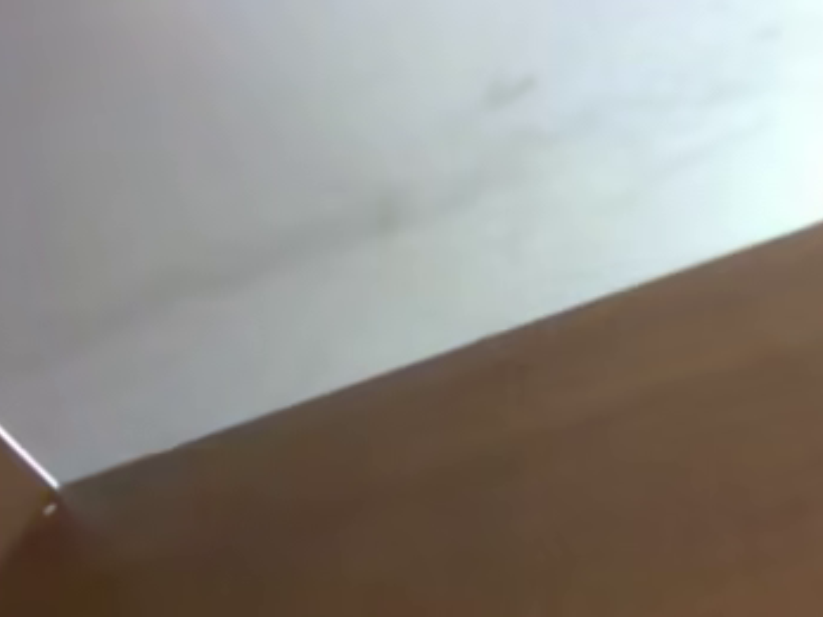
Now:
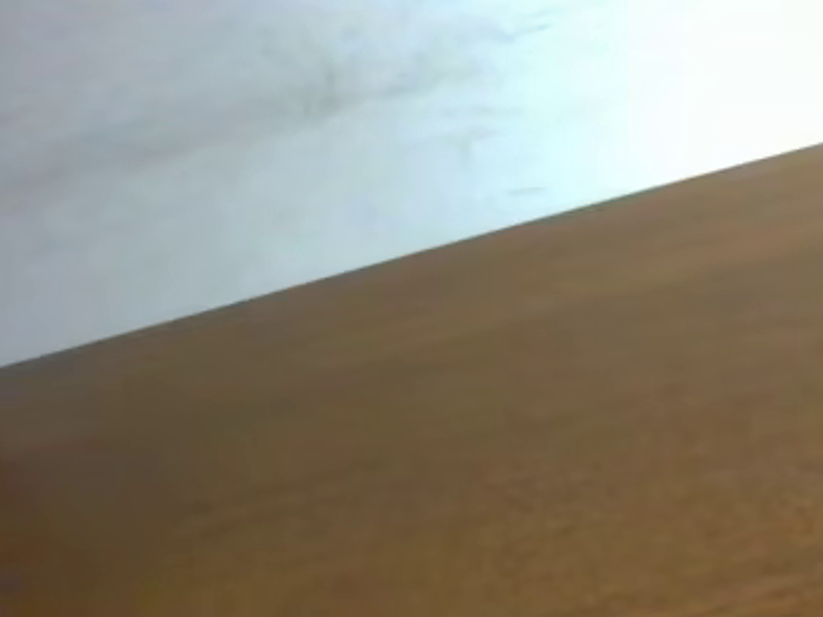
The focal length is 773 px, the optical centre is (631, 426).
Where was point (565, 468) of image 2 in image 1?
[636, 571]
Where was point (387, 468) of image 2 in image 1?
[470, 573]
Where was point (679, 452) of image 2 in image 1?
[742, 552]
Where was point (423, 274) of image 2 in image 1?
[482, 365]
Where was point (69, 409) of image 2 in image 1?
[168, 515]
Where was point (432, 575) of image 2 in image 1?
out of view
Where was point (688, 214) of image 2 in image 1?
[730, 295]
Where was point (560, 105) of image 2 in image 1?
[601, 200]
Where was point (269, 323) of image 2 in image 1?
[342, 421]
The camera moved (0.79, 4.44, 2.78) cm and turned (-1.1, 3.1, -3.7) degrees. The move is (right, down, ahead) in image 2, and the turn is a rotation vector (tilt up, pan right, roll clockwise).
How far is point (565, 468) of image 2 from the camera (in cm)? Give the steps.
Match in image 1: (636, 571)
Lens distortion: small
Without the rotation = (636, 571) rotated by (1.1, -3.1, 3.7) degrees = (585, 555)
Parallax in y = 555 − 468 = 87 px
Pixels from centre = 555 − 426 = 129 px
Depth = (focal length × move down − pixels from centre × move ahead) / parallax = (773 × 4.44 − 129 × 2.78) / 87 = (3432.12 − 358.62) / 87 = 3073.5 / 87 = 35.3 cm
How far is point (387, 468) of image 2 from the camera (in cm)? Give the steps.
Match in image 1: (470, 573)
Lens distortion: small
Without the rotation = (470, 573) rotated by (1.1, -3.1, 3.7) degrees = (418, 547)
Parallax in y = 547 − 468 = 79 px
Pixels from centre = 547 − 426 = 121 px
Depth = (focal length × move down − pixels from centre × move ahead) / parallax = (773 × 4.44 − 121 × 2.78) / 79 = (3432.12 − 336.38) / 79 = 3095.74 / 79 = 39.2 cm
